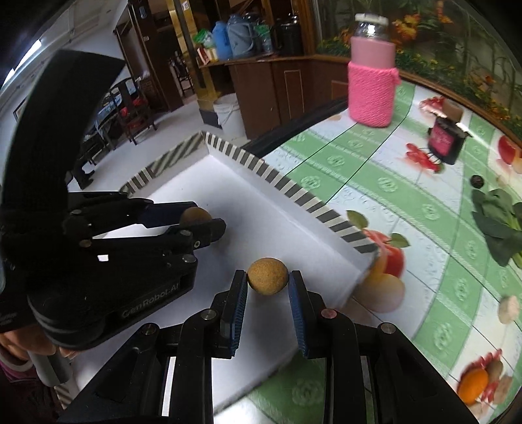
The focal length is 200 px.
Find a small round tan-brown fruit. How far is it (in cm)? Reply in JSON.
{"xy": [267, 274], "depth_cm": 11.3}
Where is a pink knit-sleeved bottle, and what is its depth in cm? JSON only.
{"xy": [374, 78], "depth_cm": 19.1}
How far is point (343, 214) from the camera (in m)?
0.177
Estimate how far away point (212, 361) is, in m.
0.115
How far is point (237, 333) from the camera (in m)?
0.076
